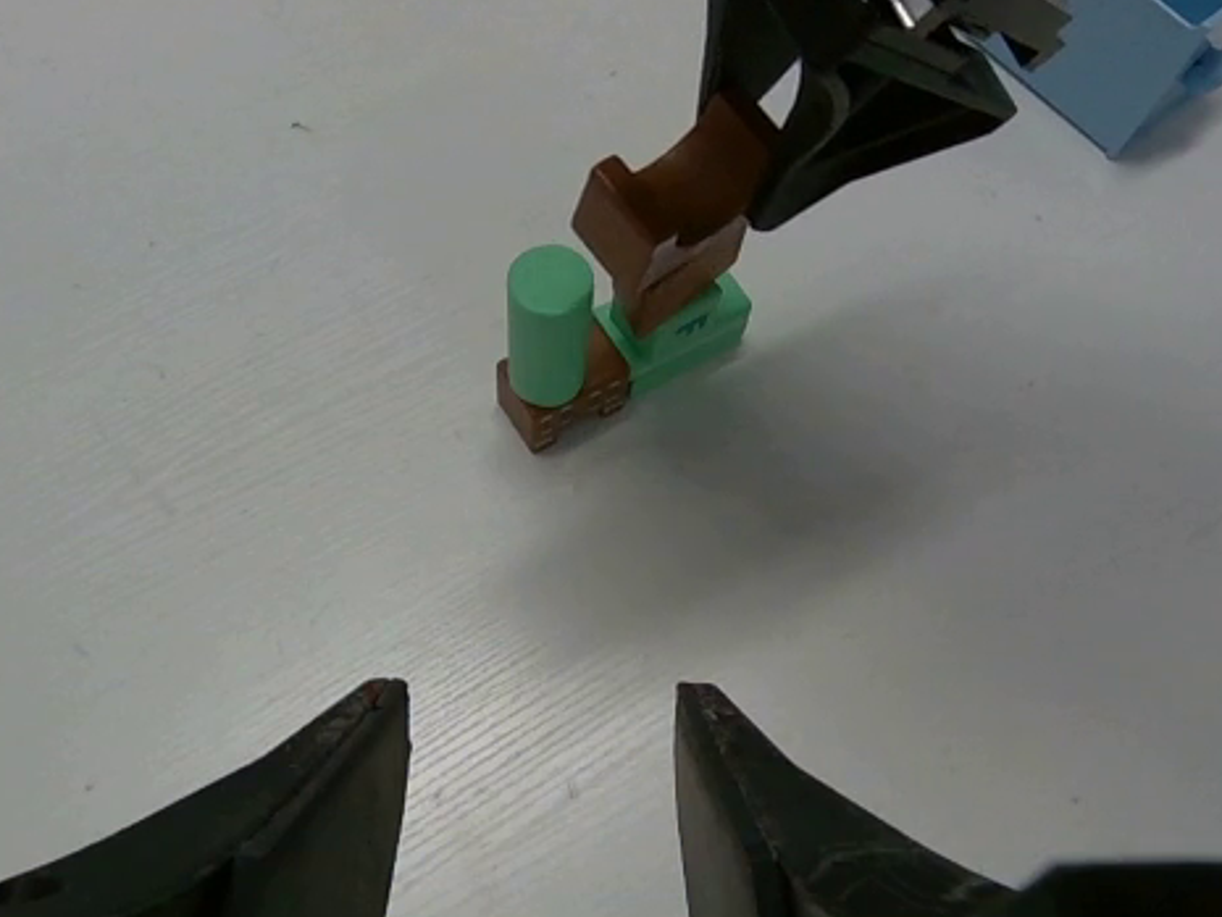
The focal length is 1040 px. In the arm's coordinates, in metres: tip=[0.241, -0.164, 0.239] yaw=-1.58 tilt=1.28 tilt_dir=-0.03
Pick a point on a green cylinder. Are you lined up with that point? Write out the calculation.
Green cylinder: at (550, 277)
Where the gripper would land, going straight down: (509, 884)
Offset right in the image ≈ 0.006 m
Offset up in the image ≈ 0.186 m
Image right, in the arm's axes = (cos(yaw), sin(yaw)) = (cos(-1.58), sin(-1.58)) = (-0.009, -1.000)
Image up, in the arm's axes = (-sin(yaw), cos(yaw)) = (1.000, -0.009)
Move = offset right × image right + offset up × image up = 0.006 × (-0.009, -1.000) + 0.186 × (1.000, -0.009) = (0.186, -0.008) m
Target = tip + move = (0.241, -0.164) + (0.186, -0.008) = (0.427, -0.172) m
Length of the move = √(0.186² + (-0.008)²) = 0.186 m
Lined up (within 0.02 m)? 0.186 ≥ 0.02, so no
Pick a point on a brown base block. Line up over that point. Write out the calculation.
Brown base block: at (603, 395)
Where the gripper would land, going straight down: (509, 884)
Offset right in the image ≈ 0.030 m
Offset up in the image ≈ 0.184 m
Image right, in the arm's axes = (cos(yaw), sin(yaw)) = (cos(-1.58), sin(-1.58)) = (-0.009, -1.000)
Image up, in the arm's axes = (-sin(yaw), cos(yaw)) = (1.000, -0.009)
Move = offset right × image right + offset up × image up = 0.030 × (-0.009, -1.000) + 0.184 × (1.000, -0.009) = (0.184, -0.032) m
Target = tip + move = (0.241, -0.164) + (0.184, -0.032) = (0.425, -0.196) m
Length of the move = √(0.184² + (-0.032)²) = 0.187 m
Lined up before moving (within 0.02 m)? 0.187 ≥ 0.02, so no
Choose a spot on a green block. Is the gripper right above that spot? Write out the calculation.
Green block: at (708, 327)
Where the gripper would land, going straight down: (509, 884)
Offset right in the image ≈ 0.070 m
Offset up in the image ≈ 0.206 m
Image right, in the arm's axes = (cos(yaw), sin(yaw)) = (cos(-1.58), sin(-1.58)) = (-0.009, -1.000)
Image up, in the arm's axes = (-sin(yaw), cos(yaw)) = (1.000, -0.009)
Move = offset right × image right + offset up × image up = 0.070 × (-0.009, -1.000) + 0.206 × (1.000, -0.009) = (0.205, -0.072) m
Target = tip + move = (0.241, -0.164) + (0.205, -0.072) = (0.446, -0.236) m
Length of the move = √(0.205² + (-0.072)²) = 0.217 m
Lined up (within 0.02 m)? 0.217 ≥ 0.02, so no
